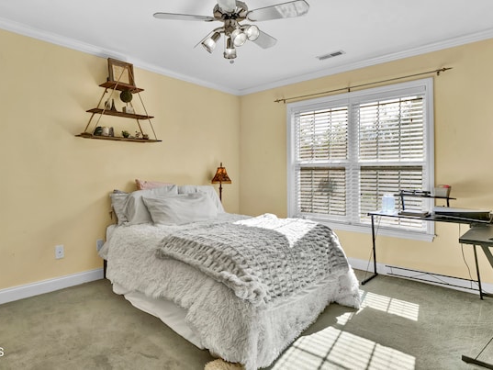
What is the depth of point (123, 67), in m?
3.297
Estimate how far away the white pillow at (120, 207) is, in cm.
321.0
